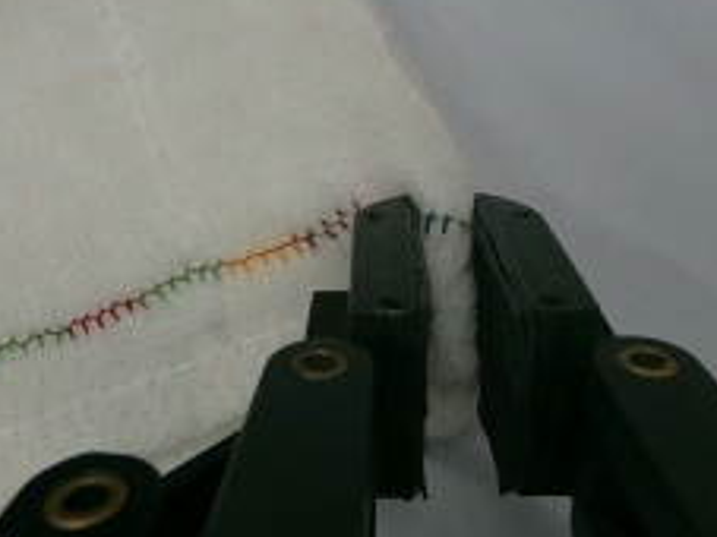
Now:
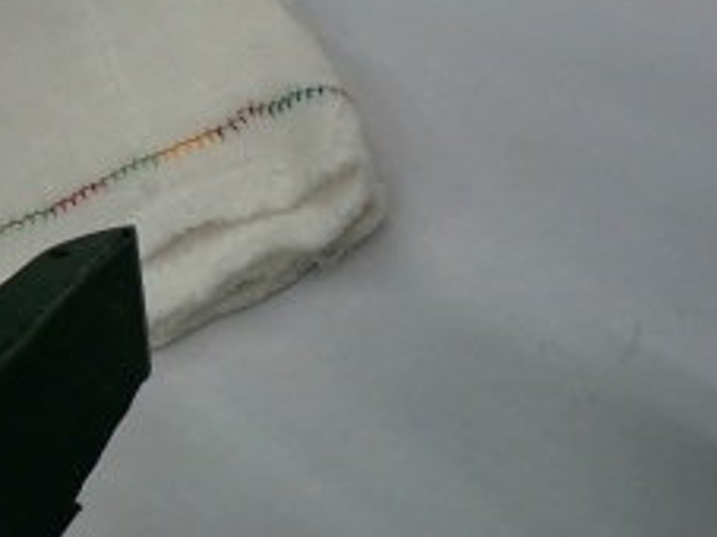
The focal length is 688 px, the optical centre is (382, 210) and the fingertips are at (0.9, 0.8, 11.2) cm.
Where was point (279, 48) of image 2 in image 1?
[393, 125]
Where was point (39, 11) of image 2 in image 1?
[42, 2]
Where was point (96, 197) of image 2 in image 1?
[134, 320]
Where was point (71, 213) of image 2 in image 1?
[97, 339]
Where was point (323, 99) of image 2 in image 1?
[461, 216]
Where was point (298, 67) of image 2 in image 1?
[422, 159]
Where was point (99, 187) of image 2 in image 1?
[137, 306]
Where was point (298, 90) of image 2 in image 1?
[423, 194]
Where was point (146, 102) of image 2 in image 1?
[202, 178]
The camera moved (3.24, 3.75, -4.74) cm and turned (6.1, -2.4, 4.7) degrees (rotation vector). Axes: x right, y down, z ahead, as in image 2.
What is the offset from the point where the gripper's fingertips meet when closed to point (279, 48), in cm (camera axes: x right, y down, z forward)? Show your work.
Match in image 1: (393, 125)
Lens distortion: small
Without the rotation = (393, 125) rotated by (-6.1, 2.4, -4.7) degrees = (418, 197)
Parallax in y = 197 - 48 = 149 px
Pixels from centre = 197 - 210 = -13 px
Depth = (focal length * move down - pixels from centre * move ahead) / parallax = (688 * 3.75 - (-13) * (-4.74)) / 149 = (2580 - 61.62) / 149 = 2518.38 / 149 = 16.9 cm
Right of the camera = (x - centre x) * depth / focal length = (279 - 382) * 16.9 / 688 = -2.5 cm
Down from the camera = (y - centre y) * depth / focal length = (48 - 210) * 16.9 / 688 = -4.0 cm
From the fingertips = (right, down, depth) - fingertips = (-2.5, -4.0, 16.9) - (0.9, 0.8, 11.2) = (-3.4, -4.8, 5.7) cm
Would the fingertips close on that exact spot? no
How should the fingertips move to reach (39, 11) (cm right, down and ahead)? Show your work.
Match in image 1: (42, 2)
Lens distortion: small
Without the rotation = (42, 2) rotated by (-6.1, 2.4, -4.7) degrees = (72, 109)
Parallax in y = 109 - 11 = 98 px
Pixels from centre = 109 - 210 = -101 px
Depth = (focal length * move down - pixels from centre * move ahead) / parallax = (688 * 3.75 - (-101) * (-4.74)) / 98 = (2580 - 478.74) / 98 = 2101.26 / 98 = 21.4 cm
Right of the camera ~ -10.8 cm
Down from the camera ~ -6.3 cm
From the fingertips = (right, down, depth) - fingertips = (-10.8, -6.3, 21.4) - (0.9, 0.8, 11.2) = (-11.7, -7.1, 10.2) cm
Would the fingertips close on that exact spot? no
